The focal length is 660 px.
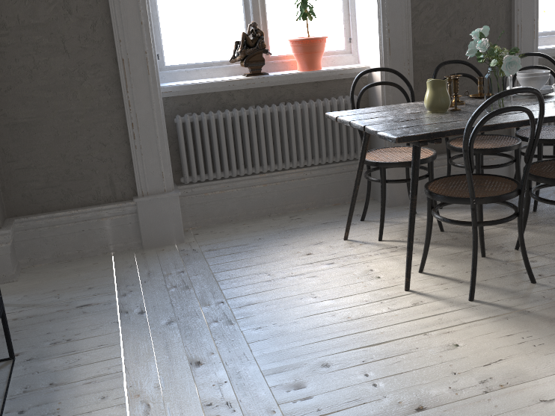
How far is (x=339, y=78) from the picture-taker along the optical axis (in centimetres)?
423

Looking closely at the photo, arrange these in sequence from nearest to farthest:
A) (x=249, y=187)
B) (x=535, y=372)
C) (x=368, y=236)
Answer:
1. (x=535, y=372)
2. (x=368, y=236)
3. (x=249, y=187)

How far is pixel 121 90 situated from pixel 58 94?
32 cm

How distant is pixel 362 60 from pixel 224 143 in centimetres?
109

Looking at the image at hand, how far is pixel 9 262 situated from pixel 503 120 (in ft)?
8.54

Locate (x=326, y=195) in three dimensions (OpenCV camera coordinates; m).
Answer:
(0.33, -0.09, 4.42)

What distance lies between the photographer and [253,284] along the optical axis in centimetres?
327

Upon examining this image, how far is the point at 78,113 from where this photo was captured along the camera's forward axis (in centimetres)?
370

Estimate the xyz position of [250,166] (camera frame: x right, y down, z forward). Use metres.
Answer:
(-0.16, -0.26, 4.14)

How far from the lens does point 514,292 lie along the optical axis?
9.44 ft

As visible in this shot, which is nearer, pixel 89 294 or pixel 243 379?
pixel 243 379

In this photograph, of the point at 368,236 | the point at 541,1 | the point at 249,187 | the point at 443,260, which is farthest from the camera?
the point at 541,1

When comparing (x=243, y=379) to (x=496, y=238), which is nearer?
(x=243, y=379)

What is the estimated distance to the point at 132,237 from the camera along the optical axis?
394 cm

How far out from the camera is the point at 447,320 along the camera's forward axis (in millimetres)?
2698

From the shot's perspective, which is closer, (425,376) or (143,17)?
(425,376)

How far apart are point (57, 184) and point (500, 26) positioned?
291 centimetres

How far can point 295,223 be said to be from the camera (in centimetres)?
412

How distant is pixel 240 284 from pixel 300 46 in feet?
5.38

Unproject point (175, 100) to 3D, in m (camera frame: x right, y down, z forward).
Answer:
(-0.61, -0.65, 4.02)

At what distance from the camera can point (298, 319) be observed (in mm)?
2844

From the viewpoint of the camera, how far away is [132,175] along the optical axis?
3.86 meters

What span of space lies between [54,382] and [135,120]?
1660 mm
